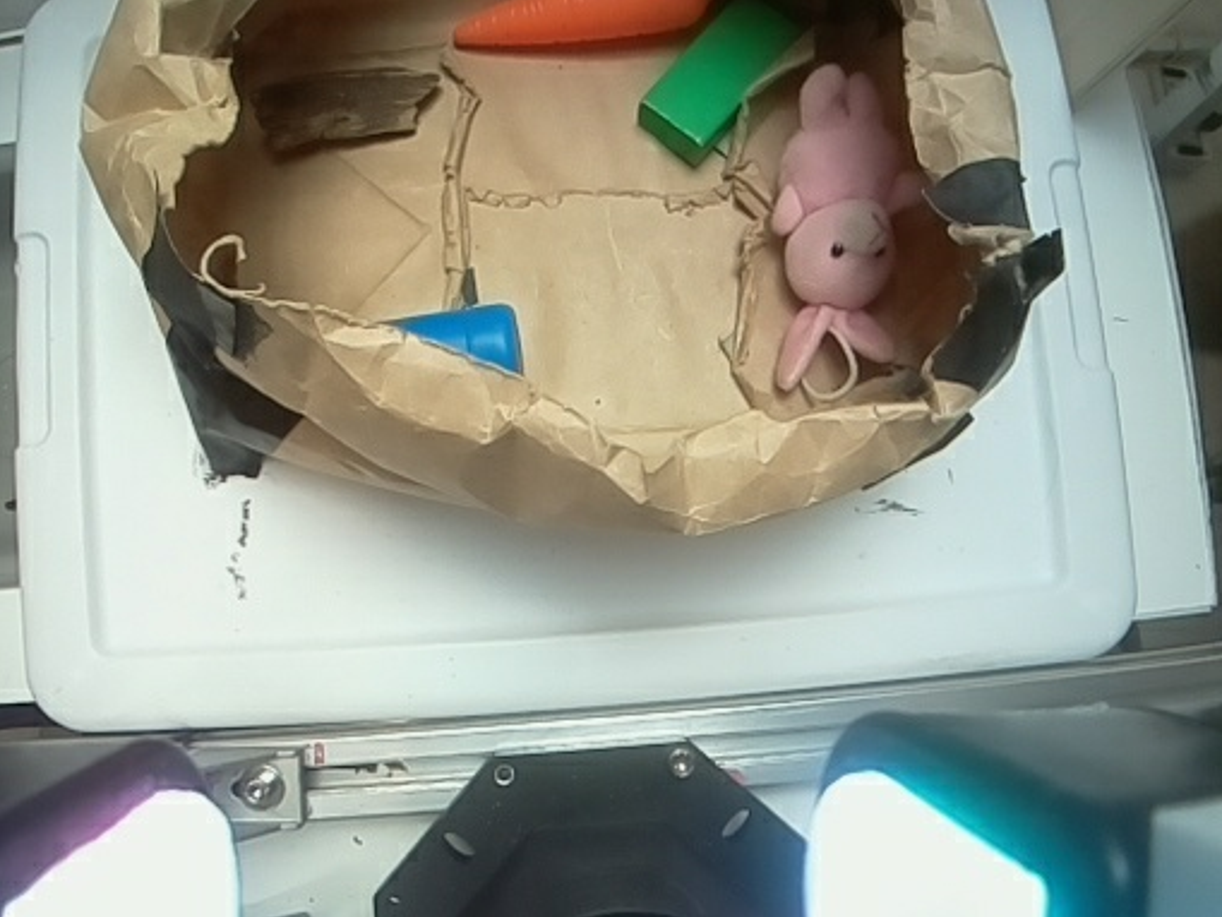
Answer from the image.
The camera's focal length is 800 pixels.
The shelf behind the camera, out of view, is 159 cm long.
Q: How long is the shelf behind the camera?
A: 159 cm
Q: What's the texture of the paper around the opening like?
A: Crumpled and creased
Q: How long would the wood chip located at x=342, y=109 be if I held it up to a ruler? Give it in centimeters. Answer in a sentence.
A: I'd guess 6.5 centimeters.
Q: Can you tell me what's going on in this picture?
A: An open paper bag with a few assorted objects inside rests on a white plastic surface, with parts of a robot or gripper along the bottom edge.
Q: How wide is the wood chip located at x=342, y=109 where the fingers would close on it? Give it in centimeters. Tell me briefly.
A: Somewhere near 2.7 centimeters.
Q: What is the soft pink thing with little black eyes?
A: It's a stuffed toy bunny.
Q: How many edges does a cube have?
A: A cube has twelve edges.
